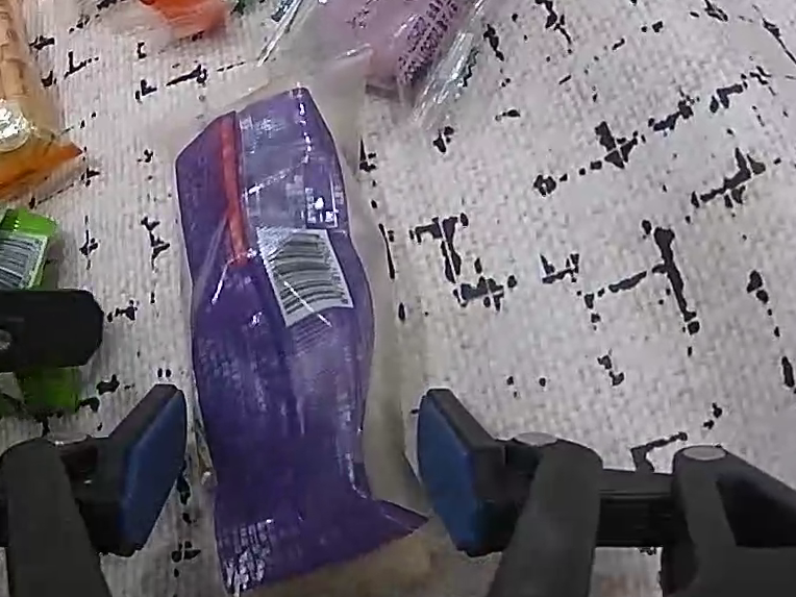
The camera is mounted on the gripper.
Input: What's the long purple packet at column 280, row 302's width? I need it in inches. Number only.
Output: 1.3
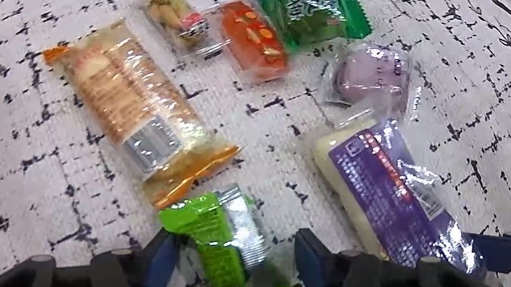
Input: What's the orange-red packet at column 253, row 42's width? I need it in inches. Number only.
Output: 1.0
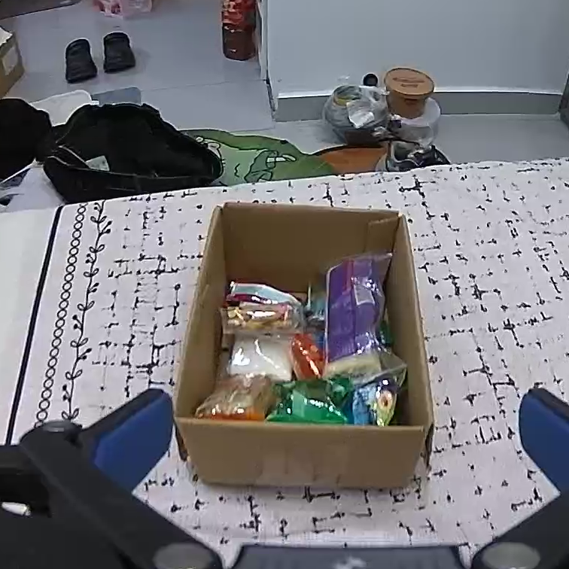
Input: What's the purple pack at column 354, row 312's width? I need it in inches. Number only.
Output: 1.8
